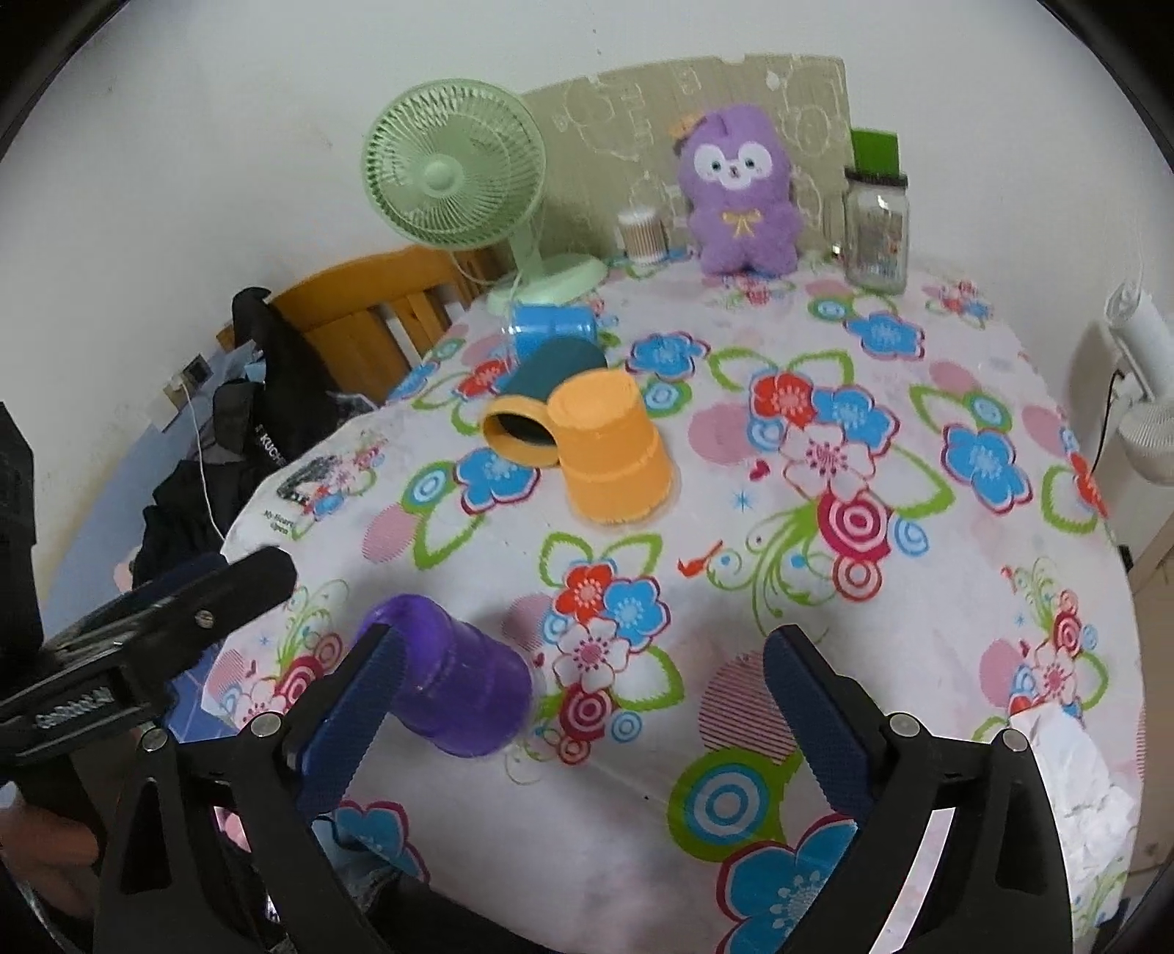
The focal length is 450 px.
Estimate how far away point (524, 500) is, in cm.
32.1
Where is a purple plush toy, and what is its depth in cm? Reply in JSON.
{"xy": [735, 166], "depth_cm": 38.5}
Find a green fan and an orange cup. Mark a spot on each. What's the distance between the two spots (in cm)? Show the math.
Green fan: at (454, 160), depth ~ 34.9 cm
Orange cup: at (617, 468), depth ~ 24.7 cm
Offset across the image ~ 36.1 cm
Depth offset = 34.9 - 24.7 = 10.2 cm
Distance = sqrt(offset across the image**2 + depth offset**2) = sqrt(36.1**2 + 10.2**2) = 37.5 cm
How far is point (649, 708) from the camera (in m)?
0.203
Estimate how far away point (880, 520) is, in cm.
22.8
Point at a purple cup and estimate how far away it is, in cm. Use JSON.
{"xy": [467, 693], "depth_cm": 17.2}
